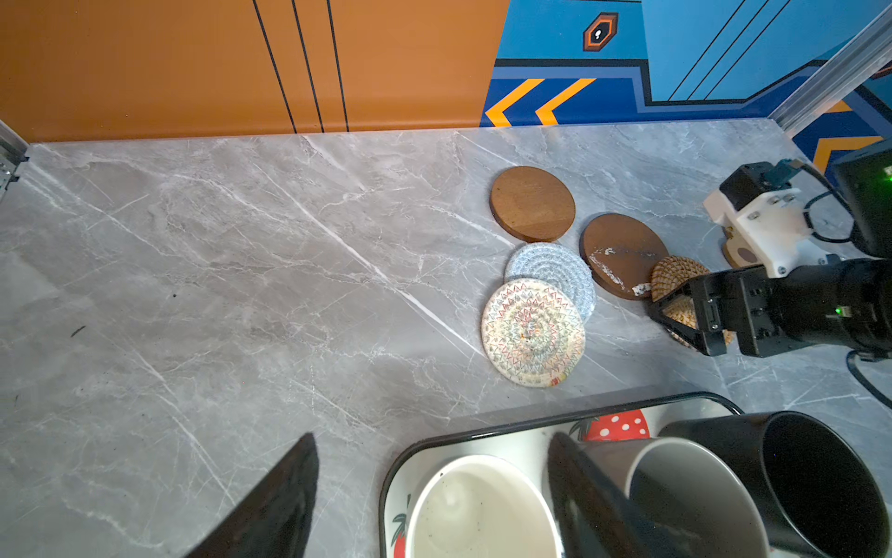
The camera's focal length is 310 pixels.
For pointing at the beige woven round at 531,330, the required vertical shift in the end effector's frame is down.
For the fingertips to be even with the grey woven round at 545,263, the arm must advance 10.6 inches.
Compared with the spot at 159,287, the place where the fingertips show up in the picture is lower.
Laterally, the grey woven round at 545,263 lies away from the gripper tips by 5.2 inches right.
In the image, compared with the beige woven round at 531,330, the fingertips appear lower.
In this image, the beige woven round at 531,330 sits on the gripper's right.
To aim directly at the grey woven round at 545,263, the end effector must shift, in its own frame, down.
